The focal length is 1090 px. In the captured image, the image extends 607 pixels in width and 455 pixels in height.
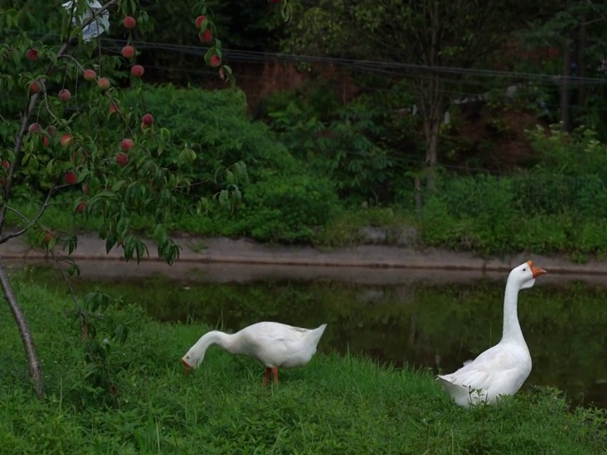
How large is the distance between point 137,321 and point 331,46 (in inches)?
543

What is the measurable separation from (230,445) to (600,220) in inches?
617

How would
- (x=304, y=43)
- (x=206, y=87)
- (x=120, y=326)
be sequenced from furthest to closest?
(x=206, y=87) → (x=304, y=43) → (x=120, y=326)

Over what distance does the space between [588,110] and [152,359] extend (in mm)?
19086

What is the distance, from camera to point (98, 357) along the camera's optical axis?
6.52 m

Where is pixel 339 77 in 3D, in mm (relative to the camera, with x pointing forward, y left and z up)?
(25800, -843, 3539)

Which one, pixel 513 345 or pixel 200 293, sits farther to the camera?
pixel 200 293

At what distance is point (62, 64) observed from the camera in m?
7.28

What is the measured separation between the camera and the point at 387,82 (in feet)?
83.3

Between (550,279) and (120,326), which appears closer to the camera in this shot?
(120,326)

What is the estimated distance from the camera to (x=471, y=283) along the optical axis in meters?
18.6

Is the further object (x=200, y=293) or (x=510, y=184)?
(x=510, y=184)

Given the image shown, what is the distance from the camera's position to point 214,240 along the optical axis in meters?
20.3

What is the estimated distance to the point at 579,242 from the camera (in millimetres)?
20100

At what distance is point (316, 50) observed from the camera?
920 inches

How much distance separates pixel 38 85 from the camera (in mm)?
6937

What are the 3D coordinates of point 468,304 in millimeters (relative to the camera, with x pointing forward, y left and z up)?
(16404, -2490, -1161)

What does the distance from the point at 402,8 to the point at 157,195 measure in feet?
55.8

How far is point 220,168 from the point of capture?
6964 millimetres

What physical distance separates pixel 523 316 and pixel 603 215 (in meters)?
6.14

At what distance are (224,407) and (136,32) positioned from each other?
2051cm

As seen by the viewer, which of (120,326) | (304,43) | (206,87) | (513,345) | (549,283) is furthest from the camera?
(206,87)

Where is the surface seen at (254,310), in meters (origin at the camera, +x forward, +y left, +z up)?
(14.78, 0.66, -1.12)
